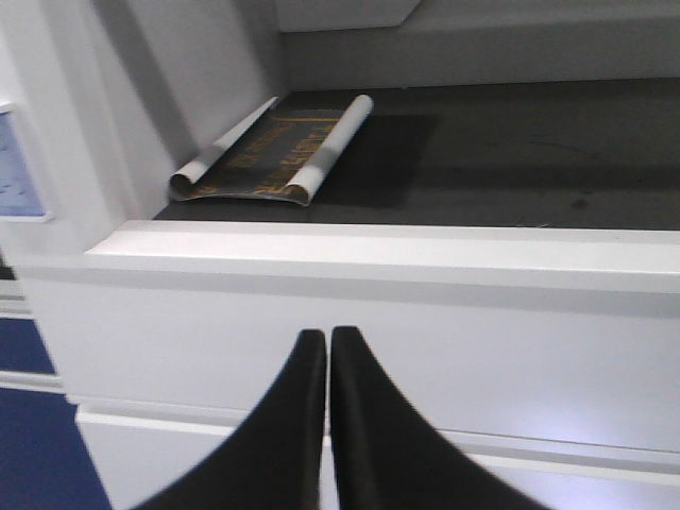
(1) closer to camera: the surface at (386, 386) or the surface at (188, 401)?
Solution: surface at (386, 386)
(2) Is the gap between the camera and the surface at (204, 288) smaller than 30 inches? True or false?
Solution: true
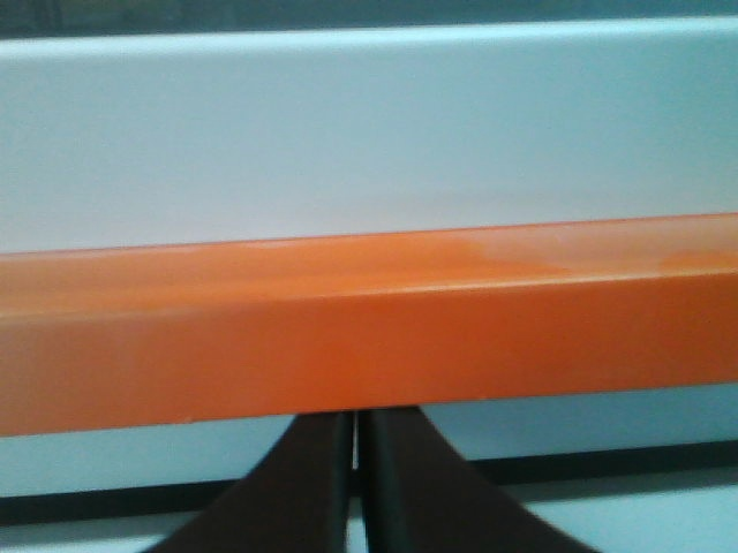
(3) closer to camera: the surface at (575, 484) or the surface at (166, 259)?
Solution: surface at (166, 259)
(4) Is the gap between the camera and the surface at (408, 201) smaller than 2.4 inches? True or false?
Solution: false
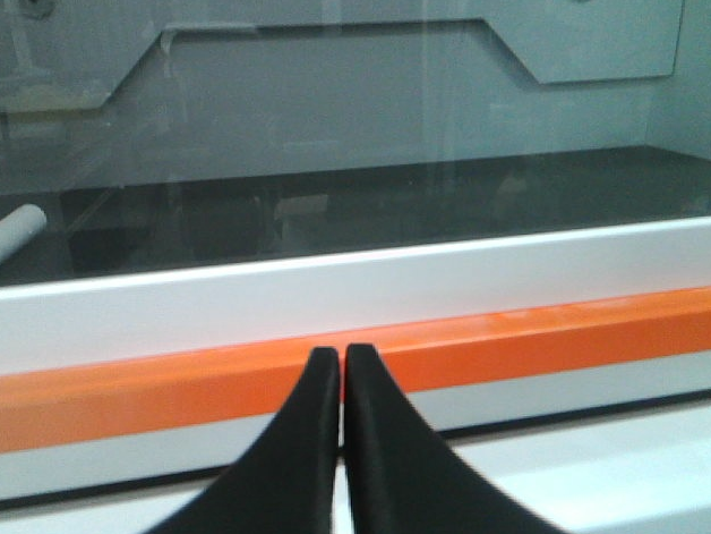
(5) closer to camera: the surface at (318, 47) or the surface at (143, 277)?
Solution: surface at (143, 277)
(6) Is the gap between the camera and the surface at (142, 175) smaller than 60 inches? True or false?
Solution: true
